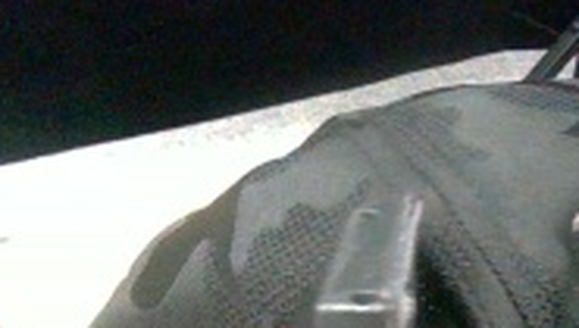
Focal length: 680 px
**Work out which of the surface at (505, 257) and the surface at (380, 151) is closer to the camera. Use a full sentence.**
The surface at (505, 257) and the surface at (380, 151) differ in depth, and the closer of them is the surface at (505, 257).

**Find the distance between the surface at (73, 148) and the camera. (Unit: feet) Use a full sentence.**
Looking through the camera, the surface at (73, 148) is about 4.3 ft away.

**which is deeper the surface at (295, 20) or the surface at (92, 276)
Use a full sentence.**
Between the surface at (295, 20) and the surface at (92, 276), the object deeper in the scene is the surface at (295, 20).

